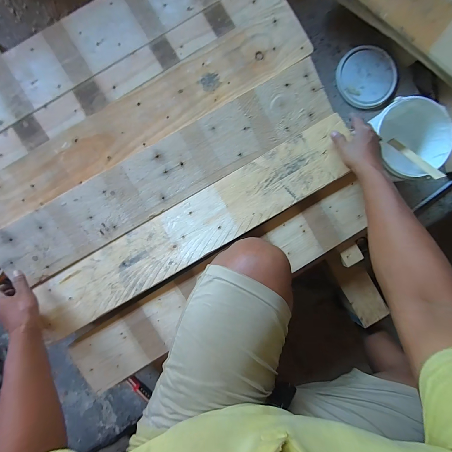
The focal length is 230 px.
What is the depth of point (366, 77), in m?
0.674
